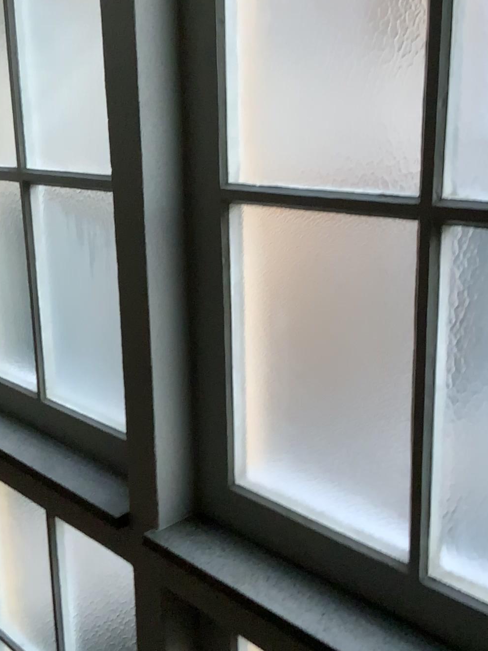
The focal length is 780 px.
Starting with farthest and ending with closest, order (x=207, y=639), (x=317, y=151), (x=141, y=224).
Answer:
(x=207, y=639)
(x=141, y=224)
(x=317, y=151)

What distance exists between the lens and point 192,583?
2.23 metres

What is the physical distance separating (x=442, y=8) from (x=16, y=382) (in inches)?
94.0

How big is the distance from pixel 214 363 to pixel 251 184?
1.73 feet

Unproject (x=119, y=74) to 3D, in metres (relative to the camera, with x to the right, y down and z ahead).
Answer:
(-0.31, -0.64, 1.95)

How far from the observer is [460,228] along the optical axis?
1558mm

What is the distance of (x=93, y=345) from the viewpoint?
2.60m

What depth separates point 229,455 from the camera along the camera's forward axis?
2.28 meters

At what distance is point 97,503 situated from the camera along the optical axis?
2.43 metres

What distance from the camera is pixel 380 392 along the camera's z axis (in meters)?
1.82

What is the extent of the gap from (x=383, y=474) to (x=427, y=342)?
39 cm

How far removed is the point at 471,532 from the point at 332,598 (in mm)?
400

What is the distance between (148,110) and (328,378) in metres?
0.81

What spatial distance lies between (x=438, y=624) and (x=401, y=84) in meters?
1.19

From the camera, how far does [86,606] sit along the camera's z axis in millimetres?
3153

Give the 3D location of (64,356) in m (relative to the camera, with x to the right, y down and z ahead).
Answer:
(-0.65, 0.11, 2.81)

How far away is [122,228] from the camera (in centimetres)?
206

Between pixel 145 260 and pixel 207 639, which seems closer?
pixel 145 260

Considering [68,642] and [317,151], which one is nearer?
[317,151]

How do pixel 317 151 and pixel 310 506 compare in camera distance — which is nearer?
pixel 317 151

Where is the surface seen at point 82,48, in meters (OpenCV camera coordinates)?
(-0.52, -0.89, 2.49)

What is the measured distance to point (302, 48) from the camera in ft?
5.74

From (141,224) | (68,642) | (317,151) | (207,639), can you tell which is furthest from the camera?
(68,642)
